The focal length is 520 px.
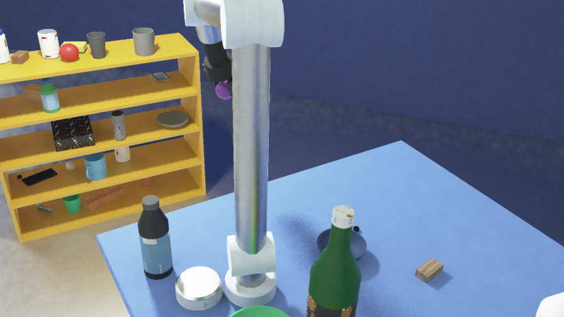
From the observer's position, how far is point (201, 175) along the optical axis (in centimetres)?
270.8

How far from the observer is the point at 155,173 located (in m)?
2.552

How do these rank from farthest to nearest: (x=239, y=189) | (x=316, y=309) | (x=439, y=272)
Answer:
(x=439, y=272), (x=239, y=189), (x=316, y=309)

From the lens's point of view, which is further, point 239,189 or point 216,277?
point 216,277

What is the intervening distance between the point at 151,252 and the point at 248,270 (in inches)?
7.54

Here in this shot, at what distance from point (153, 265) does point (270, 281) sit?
0.727 feet

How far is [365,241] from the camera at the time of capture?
1.074m

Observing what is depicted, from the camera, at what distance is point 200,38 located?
3.407 feet

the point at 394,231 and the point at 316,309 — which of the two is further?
the point at 394,231

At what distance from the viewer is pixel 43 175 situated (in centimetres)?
247.9

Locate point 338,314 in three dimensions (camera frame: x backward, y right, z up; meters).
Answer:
(-0.767, 0.084, -0.229)

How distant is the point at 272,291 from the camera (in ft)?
3.134

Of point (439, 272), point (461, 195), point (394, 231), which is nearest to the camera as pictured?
point (439, 272)

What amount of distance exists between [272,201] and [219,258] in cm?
22.1

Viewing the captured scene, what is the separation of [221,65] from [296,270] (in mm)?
450

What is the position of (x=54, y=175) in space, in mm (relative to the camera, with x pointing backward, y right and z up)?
(-2489, -1084, -79)

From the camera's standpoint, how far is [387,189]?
128.4cm

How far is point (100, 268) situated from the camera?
2278 mm

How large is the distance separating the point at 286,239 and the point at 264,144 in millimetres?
366

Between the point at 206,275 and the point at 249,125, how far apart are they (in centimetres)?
34.1

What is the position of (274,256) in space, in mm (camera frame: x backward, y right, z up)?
(-911, -13, -172)

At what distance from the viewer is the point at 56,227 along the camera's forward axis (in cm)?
247.5

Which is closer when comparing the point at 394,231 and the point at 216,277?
the point at 216,277
